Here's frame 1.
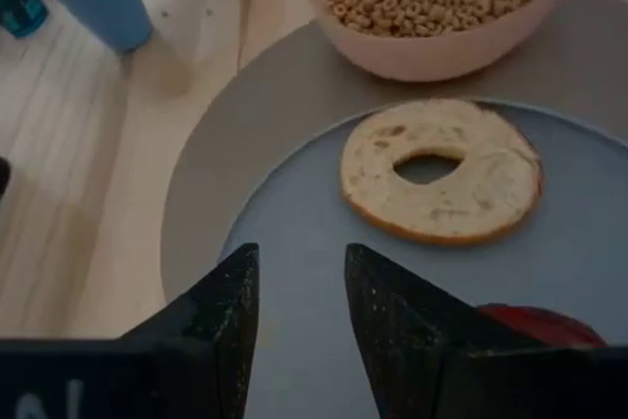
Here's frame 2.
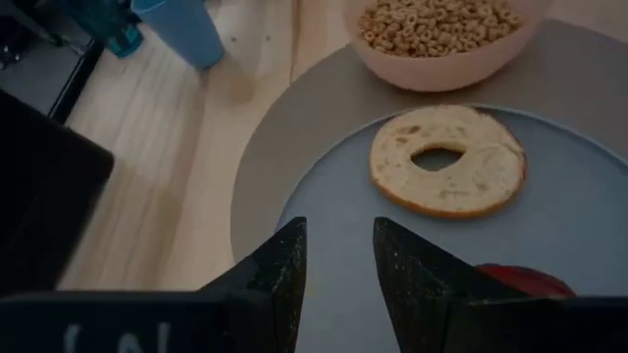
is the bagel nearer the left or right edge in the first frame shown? right
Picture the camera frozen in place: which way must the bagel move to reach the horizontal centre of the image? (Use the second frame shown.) left
